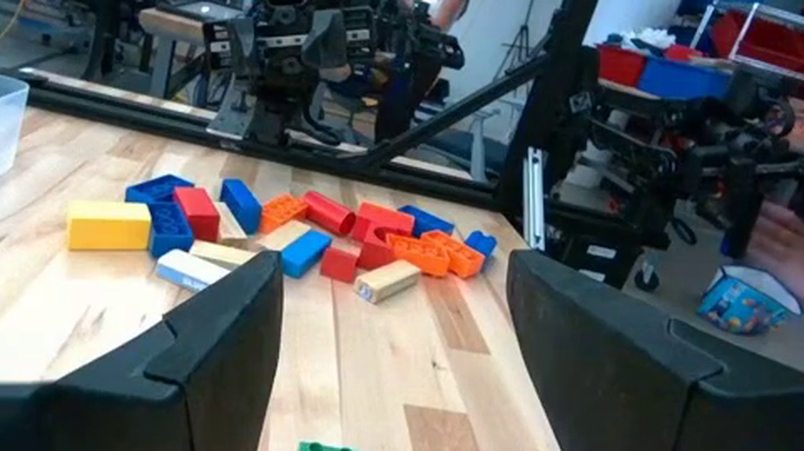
Q1. Along the tool's pointing axis, how far past the tip is the small blue block near (236,196)? (Unit: centimeters) A rough figure will do. Return JSON.
A1. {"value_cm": 35}

